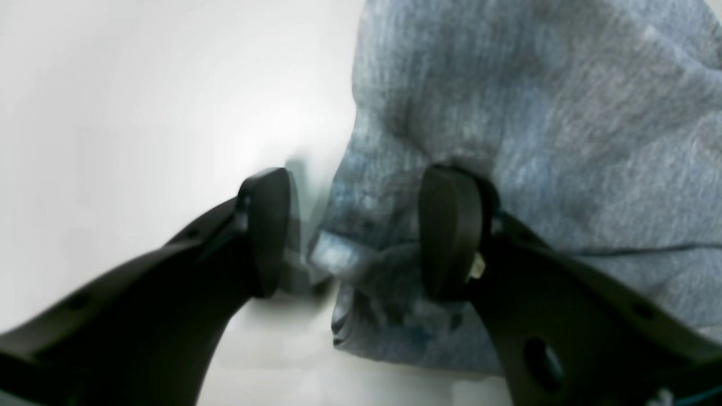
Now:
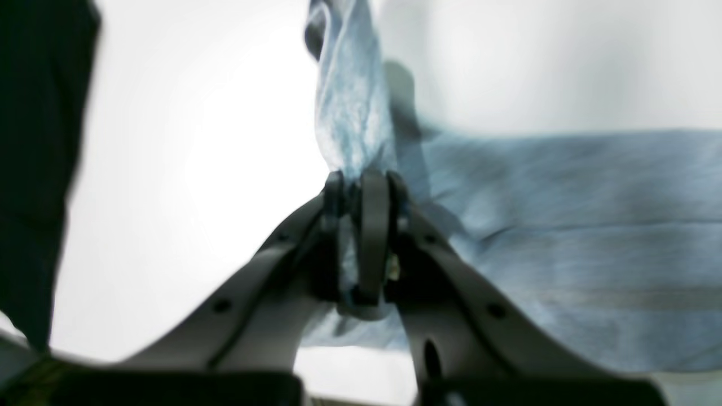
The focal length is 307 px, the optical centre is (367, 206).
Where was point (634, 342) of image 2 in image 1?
out of view
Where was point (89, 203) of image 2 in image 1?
out of view
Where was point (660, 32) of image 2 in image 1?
out of view
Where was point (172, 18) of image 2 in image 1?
out of view
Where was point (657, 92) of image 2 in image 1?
out of view
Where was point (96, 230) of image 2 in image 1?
out of view
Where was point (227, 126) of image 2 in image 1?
out of view
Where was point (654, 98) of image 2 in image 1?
out of view
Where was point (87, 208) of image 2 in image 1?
out of view
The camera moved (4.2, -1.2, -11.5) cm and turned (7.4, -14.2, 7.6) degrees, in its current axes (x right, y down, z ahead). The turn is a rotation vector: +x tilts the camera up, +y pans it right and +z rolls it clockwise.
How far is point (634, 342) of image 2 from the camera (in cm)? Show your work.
Same point in image 1: out of view, so can't triangulate
Depth by eye: about 17.0 cm
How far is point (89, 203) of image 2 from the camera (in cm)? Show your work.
Same point in image 1: out of view, so can't triangulate
Depth by eye: about 26.8 cm
